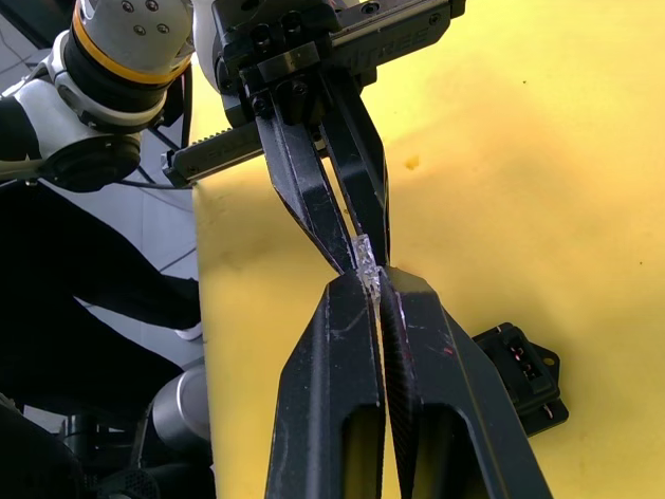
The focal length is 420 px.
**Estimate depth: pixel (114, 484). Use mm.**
323 millimeters

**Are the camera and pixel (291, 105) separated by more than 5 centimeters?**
yep

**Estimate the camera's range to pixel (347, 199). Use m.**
0.113 meters

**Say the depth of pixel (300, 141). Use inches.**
4.9 inches

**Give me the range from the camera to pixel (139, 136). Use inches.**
11.3 inches

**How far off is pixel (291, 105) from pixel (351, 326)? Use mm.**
80 millimeters

